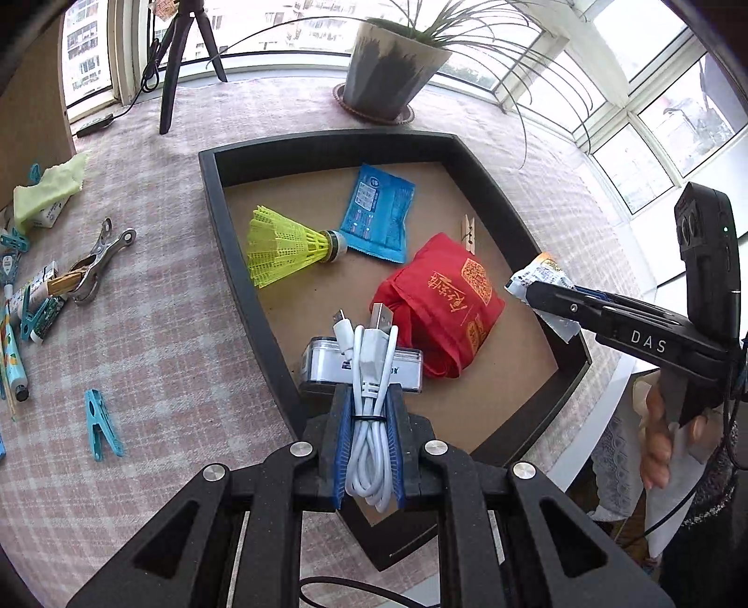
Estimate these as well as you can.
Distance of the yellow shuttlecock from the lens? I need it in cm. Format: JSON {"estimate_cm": 18.3}
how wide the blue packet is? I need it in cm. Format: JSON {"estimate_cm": 5.7}
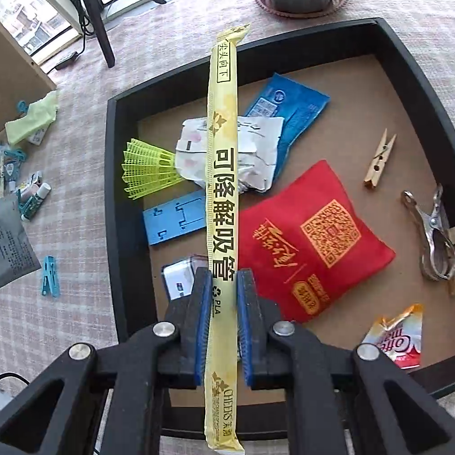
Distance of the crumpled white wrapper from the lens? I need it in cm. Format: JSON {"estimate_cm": 23.9}
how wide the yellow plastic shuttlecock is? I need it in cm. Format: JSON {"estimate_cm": 5.2}
